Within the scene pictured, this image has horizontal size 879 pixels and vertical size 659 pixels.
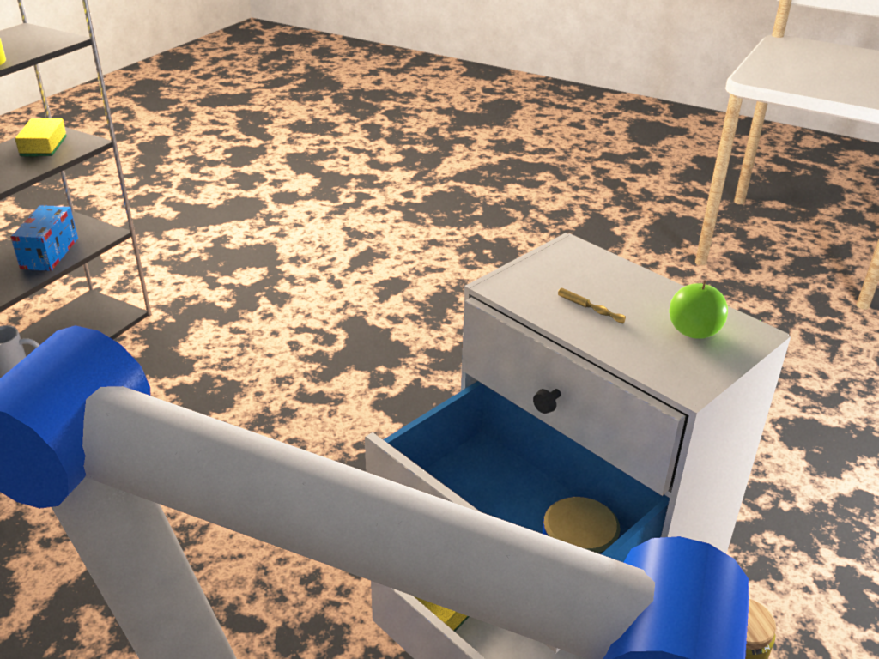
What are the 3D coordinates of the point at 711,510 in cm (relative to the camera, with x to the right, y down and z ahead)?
(31.6, 21.0, 104.8)

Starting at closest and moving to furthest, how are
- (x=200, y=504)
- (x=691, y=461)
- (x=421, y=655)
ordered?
(x=200, y=504)
(x=691, y=461)
(x=421, y=655)

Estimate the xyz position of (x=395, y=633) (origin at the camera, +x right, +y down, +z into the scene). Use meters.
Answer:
(-0.058, 0.397, 1.176)

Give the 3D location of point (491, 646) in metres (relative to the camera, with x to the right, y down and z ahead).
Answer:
(0.068, 0.415, 1.181)

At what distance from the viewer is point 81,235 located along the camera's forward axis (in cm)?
186.9

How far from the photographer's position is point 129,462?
706mm

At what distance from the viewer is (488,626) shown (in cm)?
120.5

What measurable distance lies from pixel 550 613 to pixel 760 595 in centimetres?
86.5

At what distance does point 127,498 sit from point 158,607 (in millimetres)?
118

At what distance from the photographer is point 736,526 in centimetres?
152.4

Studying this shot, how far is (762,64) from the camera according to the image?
2.063m

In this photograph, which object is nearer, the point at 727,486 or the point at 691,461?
the point at 691,461

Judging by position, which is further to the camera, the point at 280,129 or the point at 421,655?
the point at 280,129

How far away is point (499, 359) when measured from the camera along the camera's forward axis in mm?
1043

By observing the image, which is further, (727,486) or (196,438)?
(727,486)

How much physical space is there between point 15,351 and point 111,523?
1.140 m

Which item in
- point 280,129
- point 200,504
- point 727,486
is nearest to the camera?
point 200,504

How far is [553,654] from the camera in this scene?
46.16 inches

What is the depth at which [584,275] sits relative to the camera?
1079mm

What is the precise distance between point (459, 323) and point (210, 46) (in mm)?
2093

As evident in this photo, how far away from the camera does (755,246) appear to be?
2304 millimetres

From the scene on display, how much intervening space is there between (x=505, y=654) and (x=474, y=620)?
0.210 feet

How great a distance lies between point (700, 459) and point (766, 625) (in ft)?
1.312
